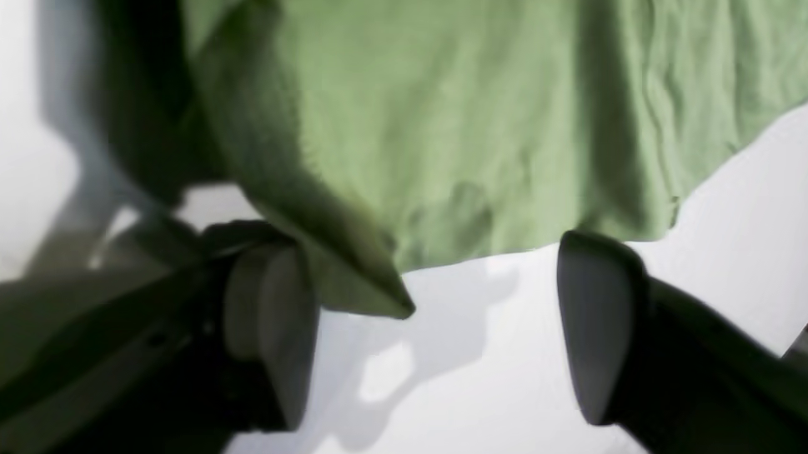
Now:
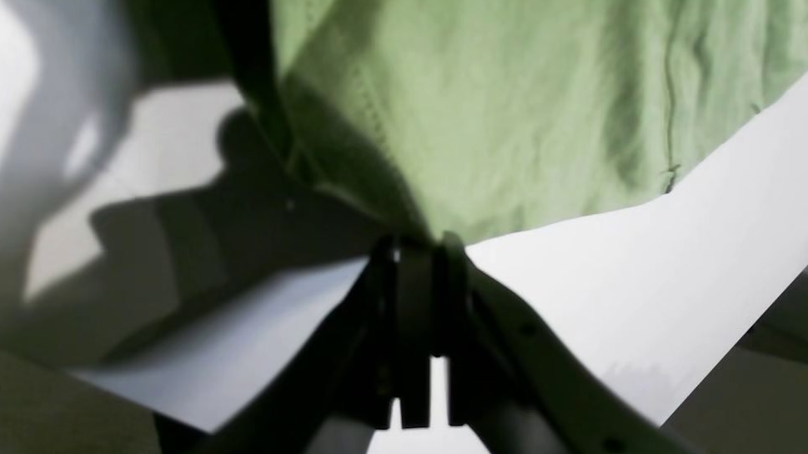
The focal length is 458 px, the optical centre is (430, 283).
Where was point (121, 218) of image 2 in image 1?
moved
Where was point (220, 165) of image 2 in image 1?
moved
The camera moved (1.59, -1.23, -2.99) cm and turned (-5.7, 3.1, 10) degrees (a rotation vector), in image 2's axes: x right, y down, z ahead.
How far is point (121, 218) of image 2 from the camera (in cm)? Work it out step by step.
Same point in image 1: it moved, so can't triangulate
Depth by eye ≈ 10.4 cm
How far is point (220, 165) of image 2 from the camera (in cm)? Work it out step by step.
Same point in image 1: it moved, so can't triangulate
Depth by eye ≈ 10.9 cm
